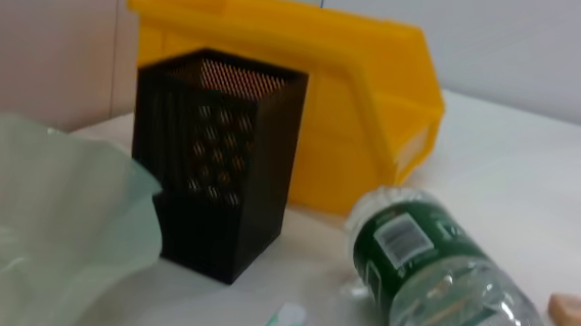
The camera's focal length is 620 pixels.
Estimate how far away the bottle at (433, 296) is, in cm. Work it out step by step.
True size: about 5.7 cm
Opposite edges: (385, 324), (494, 262)
Size in the image = sqrt((494 - 385)^2 + (324 - 262)^2) = 125 px
Depth = focal length * true size / size in the image = 620 * 5.7 / 125 = 28.3 cm
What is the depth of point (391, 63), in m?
0.50
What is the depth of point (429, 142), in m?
0.49
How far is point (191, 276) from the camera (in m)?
0.34
